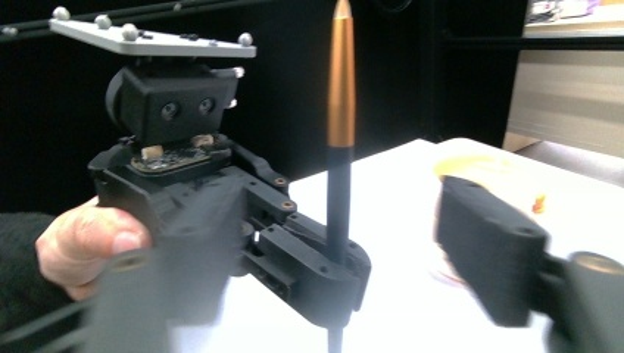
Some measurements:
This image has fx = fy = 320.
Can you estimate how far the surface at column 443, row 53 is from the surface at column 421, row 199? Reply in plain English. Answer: Just about 91.9 cm.
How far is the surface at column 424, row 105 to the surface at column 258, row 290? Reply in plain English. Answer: Straight line: 106.1 cm.
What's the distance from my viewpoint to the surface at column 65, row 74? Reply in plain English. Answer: Looks like 67.9 cm.
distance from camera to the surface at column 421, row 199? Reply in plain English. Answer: The surface at column 421, row 199 sits about 43.9 cm away.
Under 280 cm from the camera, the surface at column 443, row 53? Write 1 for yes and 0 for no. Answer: 1
